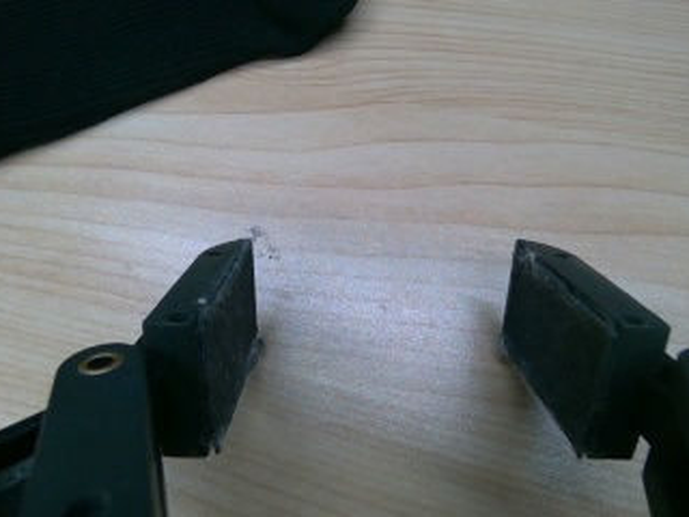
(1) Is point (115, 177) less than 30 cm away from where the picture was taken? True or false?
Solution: True
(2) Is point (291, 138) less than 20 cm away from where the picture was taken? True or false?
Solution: True
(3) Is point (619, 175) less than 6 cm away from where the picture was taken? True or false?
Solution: False
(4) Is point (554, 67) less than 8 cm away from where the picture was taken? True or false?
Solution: False
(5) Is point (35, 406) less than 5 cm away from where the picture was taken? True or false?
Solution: False
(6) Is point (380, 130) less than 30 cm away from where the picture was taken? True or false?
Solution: True
